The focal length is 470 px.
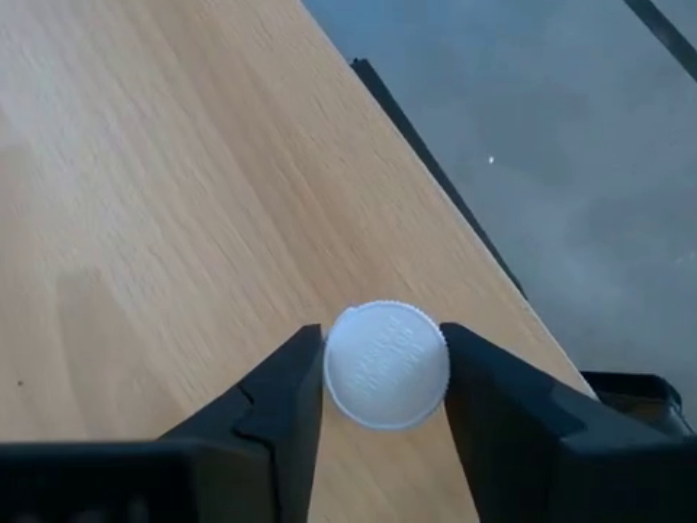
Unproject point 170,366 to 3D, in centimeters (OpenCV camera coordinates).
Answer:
(-5.8, 3.4, 15.1)

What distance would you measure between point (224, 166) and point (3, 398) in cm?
10.3

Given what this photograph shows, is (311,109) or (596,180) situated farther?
(596,180)

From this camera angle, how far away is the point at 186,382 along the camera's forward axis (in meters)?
0.15

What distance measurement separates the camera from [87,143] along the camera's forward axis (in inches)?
6.46

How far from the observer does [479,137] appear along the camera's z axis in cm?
125.5

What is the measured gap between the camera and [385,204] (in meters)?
0.17

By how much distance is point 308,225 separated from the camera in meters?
0.16

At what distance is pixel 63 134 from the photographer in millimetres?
164

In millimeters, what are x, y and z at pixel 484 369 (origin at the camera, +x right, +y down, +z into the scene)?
(23, 19, 81)

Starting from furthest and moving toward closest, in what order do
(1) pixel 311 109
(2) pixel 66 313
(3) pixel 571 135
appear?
(3) pixel 571 135 → (1) pixel 311 109 → (2) pixel 66 313

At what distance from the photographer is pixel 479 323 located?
0.531 feet

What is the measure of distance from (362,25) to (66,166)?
1.31 m

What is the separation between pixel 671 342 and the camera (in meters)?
1.18

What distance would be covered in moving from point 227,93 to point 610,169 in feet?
4.40

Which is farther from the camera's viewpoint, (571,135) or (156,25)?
(571,135)

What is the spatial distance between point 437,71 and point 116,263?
1287 millimetres

